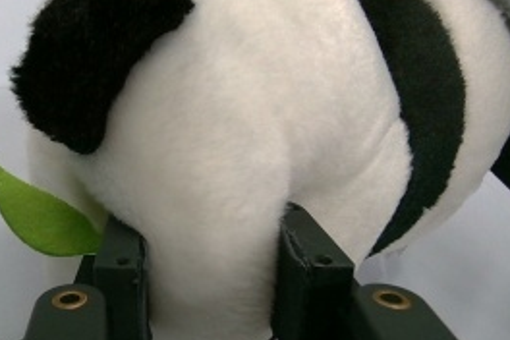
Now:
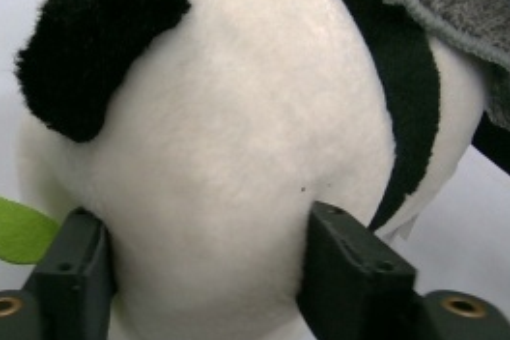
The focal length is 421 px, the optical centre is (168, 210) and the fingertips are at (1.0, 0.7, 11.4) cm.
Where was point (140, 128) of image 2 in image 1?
[136, 137]
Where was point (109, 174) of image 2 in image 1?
[108, 188]
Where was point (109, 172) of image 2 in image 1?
[108, 185]
